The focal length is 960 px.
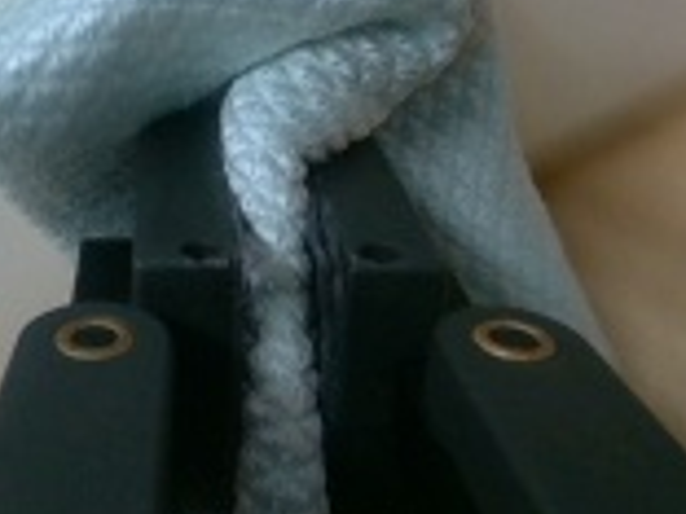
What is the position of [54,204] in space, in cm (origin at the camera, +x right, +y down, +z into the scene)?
(-2.9, -0.5, 9.4)

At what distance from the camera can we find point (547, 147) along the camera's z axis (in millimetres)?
159

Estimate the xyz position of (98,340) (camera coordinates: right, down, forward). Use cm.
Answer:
(-1.9, 0.6, 7.2)

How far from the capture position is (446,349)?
0.074 m

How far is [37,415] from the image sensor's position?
6.2 centimetres

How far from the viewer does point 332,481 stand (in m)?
0.084

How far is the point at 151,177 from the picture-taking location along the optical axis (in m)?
0.086

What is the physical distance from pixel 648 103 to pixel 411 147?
0.073m

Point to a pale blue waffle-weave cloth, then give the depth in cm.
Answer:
[257,37], 9.1 cm

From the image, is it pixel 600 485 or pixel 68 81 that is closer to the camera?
pixel 600 485

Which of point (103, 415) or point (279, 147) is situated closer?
point (103, 415)

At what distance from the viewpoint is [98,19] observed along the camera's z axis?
8.4 cm

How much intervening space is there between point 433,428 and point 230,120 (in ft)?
0.115

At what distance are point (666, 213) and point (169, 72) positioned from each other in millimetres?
87

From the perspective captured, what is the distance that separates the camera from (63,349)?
69mm

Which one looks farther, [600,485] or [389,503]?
[389,503]

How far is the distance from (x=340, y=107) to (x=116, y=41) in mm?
23

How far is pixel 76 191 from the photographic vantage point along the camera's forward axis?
0.310 feet
